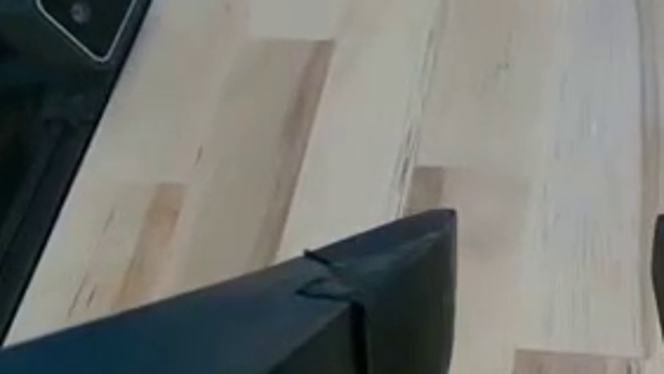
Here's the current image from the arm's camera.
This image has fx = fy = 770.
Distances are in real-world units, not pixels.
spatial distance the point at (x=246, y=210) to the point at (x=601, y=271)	133mm
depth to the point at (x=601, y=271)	244mm
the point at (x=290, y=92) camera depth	319mm
